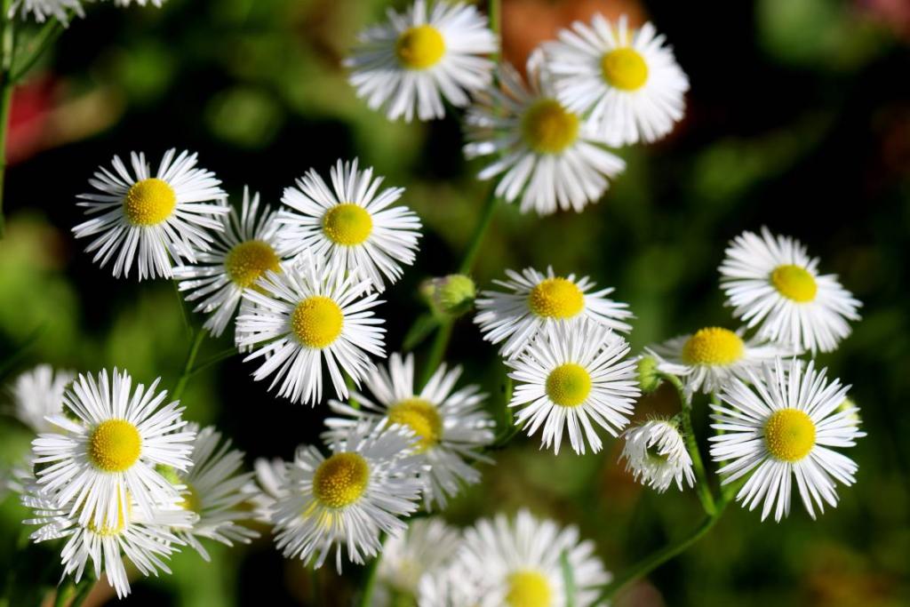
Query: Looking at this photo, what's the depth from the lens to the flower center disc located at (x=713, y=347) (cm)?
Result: Approximately 15.1 centimeters.
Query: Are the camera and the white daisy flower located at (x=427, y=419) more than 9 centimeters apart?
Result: Yes
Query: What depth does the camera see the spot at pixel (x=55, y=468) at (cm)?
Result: Somewhere near 13.4 centimeters.
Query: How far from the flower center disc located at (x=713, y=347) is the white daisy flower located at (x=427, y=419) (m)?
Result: About 0.031 meters, straight-line.
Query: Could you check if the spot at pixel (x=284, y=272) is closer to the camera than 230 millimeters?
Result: Yes
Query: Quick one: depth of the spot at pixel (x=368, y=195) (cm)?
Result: I'd say 14.7 centimeters.
